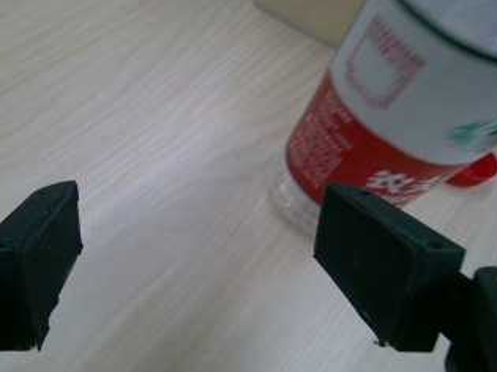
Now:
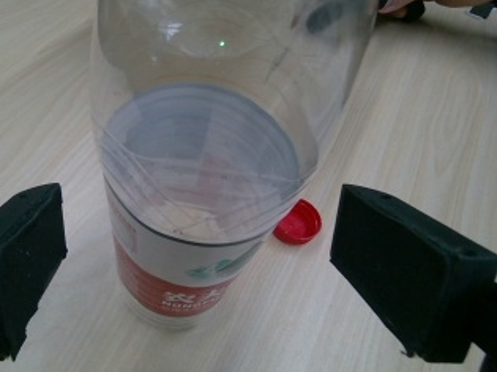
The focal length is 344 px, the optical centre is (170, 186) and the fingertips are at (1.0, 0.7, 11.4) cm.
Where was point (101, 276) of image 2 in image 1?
[249, 180]
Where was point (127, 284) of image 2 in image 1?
[304, 175]
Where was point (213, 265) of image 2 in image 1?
out of view
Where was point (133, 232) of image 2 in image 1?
[415, 68]
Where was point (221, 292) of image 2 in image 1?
[431, 187]
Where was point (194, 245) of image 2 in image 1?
out of view
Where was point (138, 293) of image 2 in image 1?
[320, 183]
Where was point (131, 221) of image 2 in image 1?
[429, 46]
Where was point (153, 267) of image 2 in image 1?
[403, 125]
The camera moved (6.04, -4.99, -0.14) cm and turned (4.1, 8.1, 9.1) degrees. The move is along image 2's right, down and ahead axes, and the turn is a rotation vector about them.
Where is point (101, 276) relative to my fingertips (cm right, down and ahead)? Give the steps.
Match in image 1: (249, 180)
Lens distortion: small
Corrected for the turn = (249, 180) rotated by (-4.1, -8.1, -9.1) degrees = (199, 196)
Parallax in x = 199 - 101 = 98 px
Pixels from centre = 199 - 170 = 29 px
Depth = (focal length · move right - pixels from centre · move ahead) / parallax = (344 · 6.04 - 29 · (-0.14)) / 98 = (2077.76 - (-4.06)) / 98 = 2081.82 / 98 = 21.2 cm
Right of the camera = (x - centre x) · depth / focal length = (101 - 170) · 21.2 / 344 = -4.3 cm
Down from the camera = (y - centre y) · depth / focal length = (276 - 186) · 21.2 / 344 = 5.5 cm
From the fingertips = (right, down, depth) - fingertips = (-4.3, 5.5, 21.2) - (1.0, 0.7, 11.4) = (-5.3, 4.8, 9.8) cm
Would the fingertips close on that exact spot? no
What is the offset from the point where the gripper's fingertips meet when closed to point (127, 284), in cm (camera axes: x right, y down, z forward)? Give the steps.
Match in image 1: (304, 175)
Lens distortion: small
Corrected for the turn = (304, 175) rotated by (-4.1, -8.1, -9.1) degrees = (249, 183)
Parallax in x = 249 - 127 = 122 px
Pixels from centre = 249 - 170 = 79 px
Depth = (focal length · move right - pixels from centre · move ahead) / parallax = (344 · 6.04 - 79 · (-0.14)) / 122 = (2077.76 - (-11.06)) / 122 = 2088.82 / 122 = 17.1 cm
Right of the camera = (x - centre x) · depth / focal length = (127 - 170) · 17.1 / 344 = -2.1 cm
Down from the camera = (y - centre y) · depth / focal length = (284 - 186) · 17.1 / 344 = 4.9 cm
From the fingertips = (right, down, depth) - fingertips = (-2.1, 4.9, 17.1) - (1.0, 0.7, 11.4) = (-3.1, 4.2, 5.7) cm
Would the fingertips close on that exact spot? no
